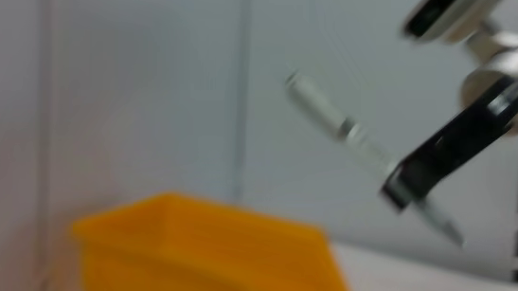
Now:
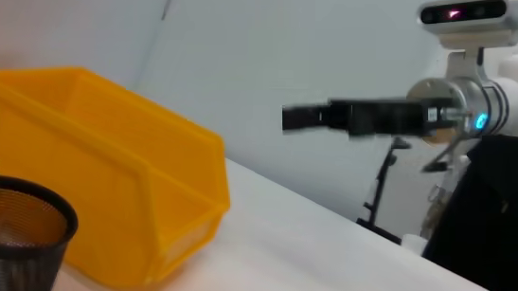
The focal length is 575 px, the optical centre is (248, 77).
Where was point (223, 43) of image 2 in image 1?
[308, 129]
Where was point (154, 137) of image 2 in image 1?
[255, 247]
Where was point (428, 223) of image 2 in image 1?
out of view
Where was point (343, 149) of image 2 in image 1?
[468, 207]
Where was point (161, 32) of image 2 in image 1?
[246, 136]
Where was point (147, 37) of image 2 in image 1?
[234, 144]
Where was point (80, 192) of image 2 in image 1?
out of view
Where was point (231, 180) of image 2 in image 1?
[356, 271]
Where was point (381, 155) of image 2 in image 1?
[513, 204]
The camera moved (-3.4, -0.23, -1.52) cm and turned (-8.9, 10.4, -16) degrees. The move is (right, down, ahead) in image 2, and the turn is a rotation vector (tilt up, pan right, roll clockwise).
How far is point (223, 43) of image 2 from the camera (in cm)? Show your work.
Same point in image 1: (308, 129)
Lens distortion: small
Without the rotation = (308, 129) rotated by (8.9, -10.4, 16) degrees = (200, 40)
Disparity in x = 200 - 223 = -23 px
Pixels from centre = 200 - 248 = -48 px
Depth = (focal length × move right - pixels from centre × move ahead) / disparity = (575 × (-3.4) - (-48) × (-1.52)) / (-23) = (-1955 - 72.96) / (-23) = -2027.96 / (-23) = 88.2 cm
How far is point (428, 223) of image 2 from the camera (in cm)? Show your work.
Same point in image 1: out of view, so can't triangulate
Depth by eye ≈ 245.7 cm
